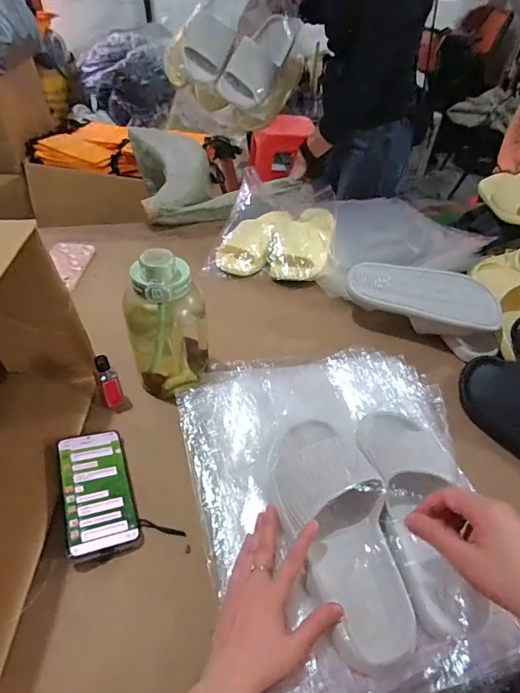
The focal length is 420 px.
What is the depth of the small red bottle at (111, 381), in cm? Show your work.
Edge pixels: (100, 354), (116, 407)
Physical span across the view: about 7.9 cm
Span in pixels = sqrt((116 - 100)^2 + (407 - 354)^2) = 55 px
Depth = focal length * physical span / span in pixels = 420 * 7.9 / 55 = 60.3 cm
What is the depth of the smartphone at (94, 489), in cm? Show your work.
Edge pixels: (86, 434), (107, 559)
Physical span across the view: about 15.5 cm
Span in pixels = sqrt((107 - 86)^2 + (559 - 434)^2) = 127 px
Depth = focal length * physical span / span in pixels = 420 * 15.5 / 127 = 51.3 cm
